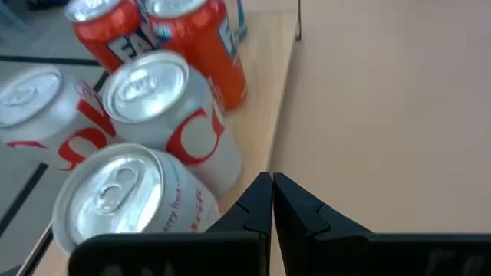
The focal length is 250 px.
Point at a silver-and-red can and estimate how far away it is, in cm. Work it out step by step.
Pixel: (55, 121)
Edges: (35, 158), (75, 77)
Size in pixels = √((75 - 35)² + (158 - 77)²) = 90 px
Real size ≈ 6.3 cm
Depth = focal length · real size / size in pixels = 250 · 6.3 / 90 = 17.5 cm
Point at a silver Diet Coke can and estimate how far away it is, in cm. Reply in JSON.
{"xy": [161, 106], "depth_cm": 13.2}
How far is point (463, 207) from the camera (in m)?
0.23
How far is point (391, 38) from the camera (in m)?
0.34
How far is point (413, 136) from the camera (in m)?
0.27
